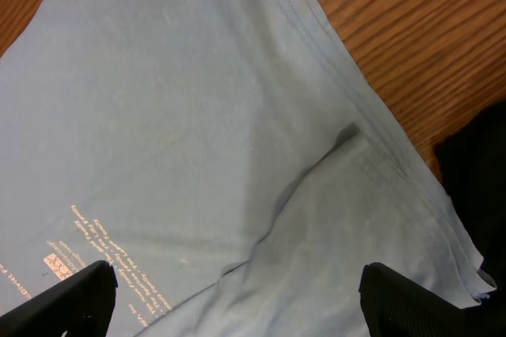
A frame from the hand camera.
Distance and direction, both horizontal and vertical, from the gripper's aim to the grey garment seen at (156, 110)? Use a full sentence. Lining the jaws up with the grey garment seen at (156, 110) requires a translation of 6.5 centimeters left and 1.3 centimeters up.
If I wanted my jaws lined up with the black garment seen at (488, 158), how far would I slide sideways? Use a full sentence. The sideways correction needed to align the end effector with the black garment seen at (488, 158) is 15.0 centimeters right.
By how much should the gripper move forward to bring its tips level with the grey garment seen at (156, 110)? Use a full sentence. Along the gripper's pointing direction, the grey garment seen at (156, 110) lies ahead of the fingertips by 16.2 centimeters.
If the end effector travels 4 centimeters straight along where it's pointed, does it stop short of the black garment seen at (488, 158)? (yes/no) Yes.
